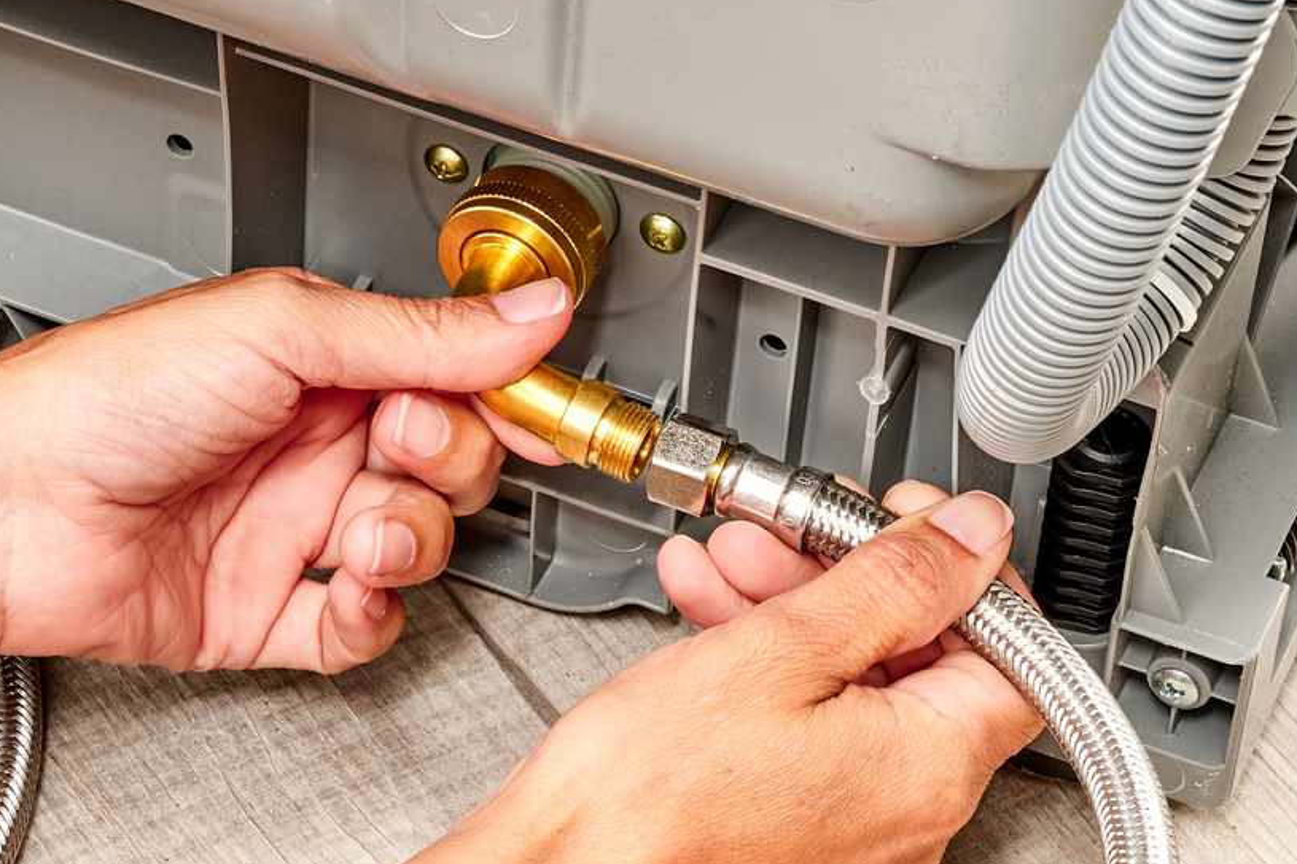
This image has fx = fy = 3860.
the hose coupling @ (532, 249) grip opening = 1.1 inches
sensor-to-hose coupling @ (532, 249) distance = 30.3 inches
